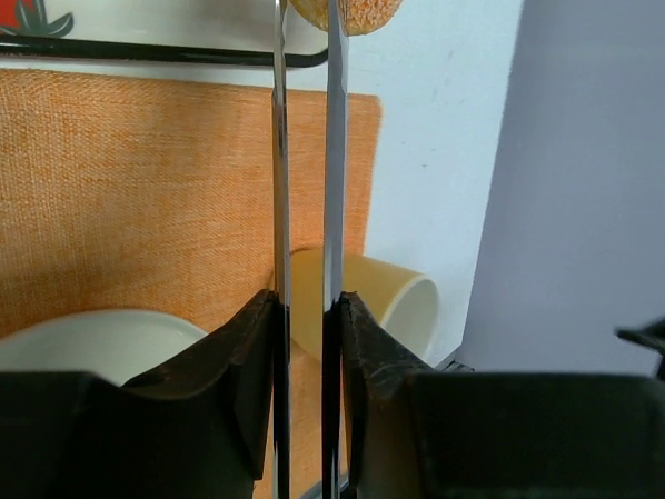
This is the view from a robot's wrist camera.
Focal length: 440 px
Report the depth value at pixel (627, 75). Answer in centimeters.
52.7
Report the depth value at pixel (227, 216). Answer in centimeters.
26.5
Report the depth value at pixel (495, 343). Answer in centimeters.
71.2
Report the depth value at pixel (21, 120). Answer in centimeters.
16.8
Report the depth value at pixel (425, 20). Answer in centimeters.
37.8
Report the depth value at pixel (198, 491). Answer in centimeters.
6.6
